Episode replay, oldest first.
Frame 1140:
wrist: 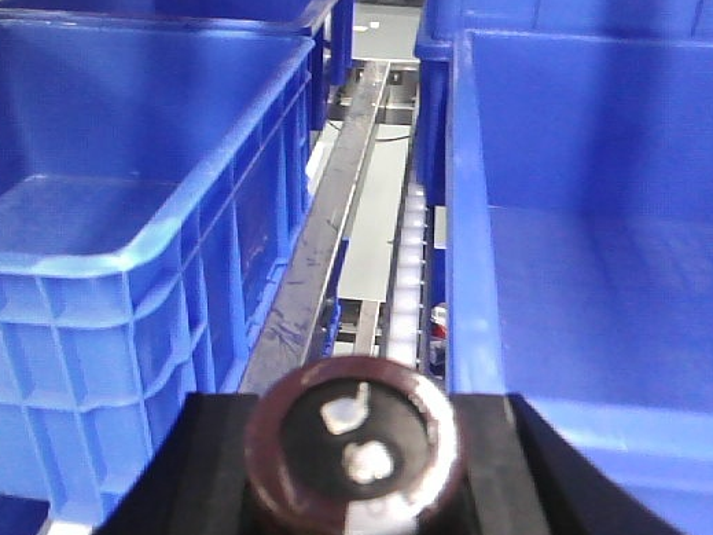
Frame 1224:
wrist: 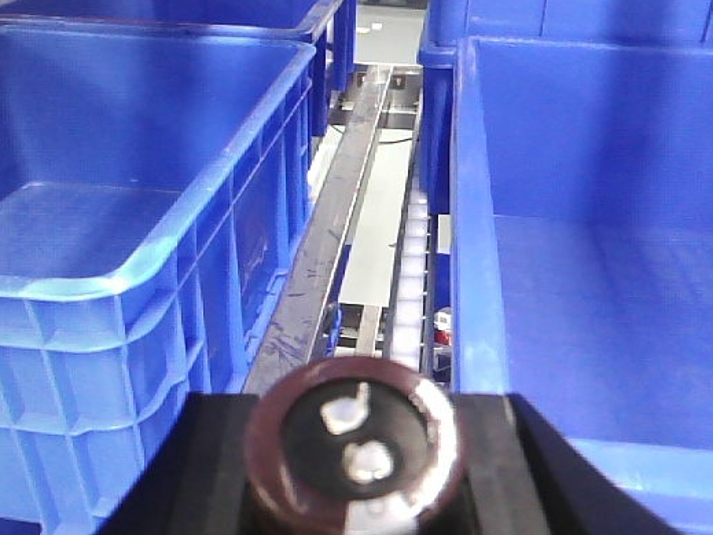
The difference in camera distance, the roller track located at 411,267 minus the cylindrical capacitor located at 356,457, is 53 centimeters.
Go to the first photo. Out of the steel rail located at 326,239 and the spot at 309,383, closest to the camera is the spot at 309,383.
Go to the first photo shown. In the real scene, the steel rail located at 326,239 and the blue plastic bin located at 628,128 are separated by 28 centimeters, point to point.
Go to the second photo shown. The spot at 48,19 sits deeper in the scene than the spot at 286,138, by 11 centimeters.
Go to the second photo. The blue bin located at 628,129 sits 58 centimeters from the camera.
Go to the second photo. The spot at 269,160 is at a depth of 46 centimeters.
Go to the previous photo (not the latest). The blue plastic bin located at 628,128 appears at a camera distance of 59 centimeters.
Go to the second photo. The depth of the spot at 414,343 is 53 centimeters.
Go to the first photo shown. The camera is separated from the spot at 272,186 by 50 centimeters.
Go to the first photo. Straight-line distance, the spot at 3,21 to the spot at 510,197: 50 centimeters.
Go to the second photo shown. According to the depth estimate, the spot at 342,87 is 99 centimeters from the camera.
